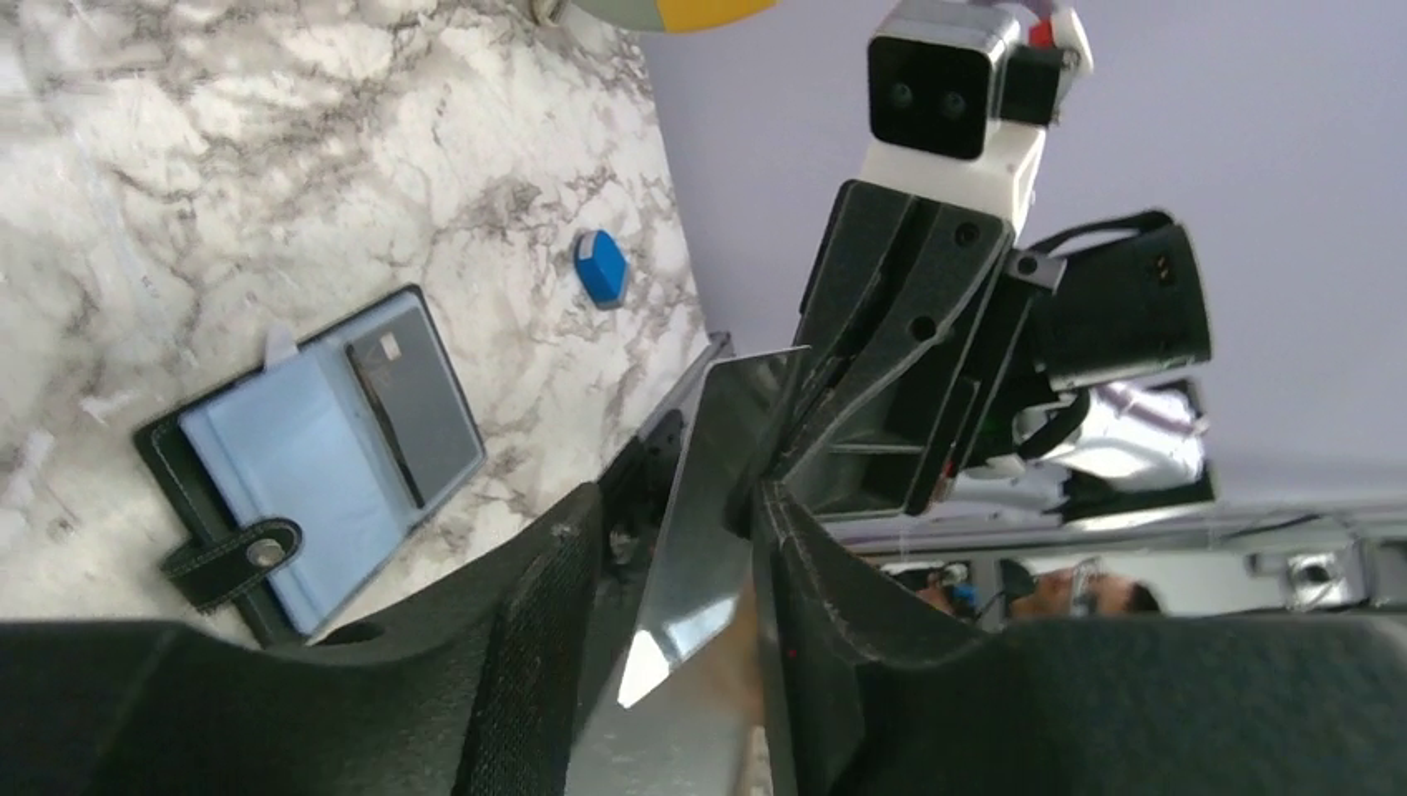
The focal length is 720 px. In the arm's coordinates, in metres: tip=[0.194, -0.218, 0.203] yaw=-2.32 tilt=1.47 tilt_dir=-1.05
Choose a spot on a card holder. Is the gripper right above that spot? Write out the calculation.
Card holder: at (301, 463)
Where the gripper would land: (56, 555)
Offset right in the picture ≈ 0.065 m
Offset up in the picture ≈ 0.046 m
Picture right, in the arm's axes = (cos(yaw), sin(yaw)) = (cos(-2.32), sin(-2.32)) = (-0.681, -0.732)
Picture up, in the arm's axes = (-sin(yaw), cos(yaw)) = (0.732, -0.681)
Move = offset right · picture right + offset up · picture up = 0.065 · (-0.681, -0.732) + 0.046 · (0.732, -0.681) = (-0.011, -0.079) m
Goal = tip + move = (0.194, -0.218) + (-0.011, -0.079) = (0.183, -0.297) m
Length of the move = √((-0.011)² + (-0.079)²) = 0.080 m
Lined up (within 0.02 m)? 0.080 ≥ 0.02, so no
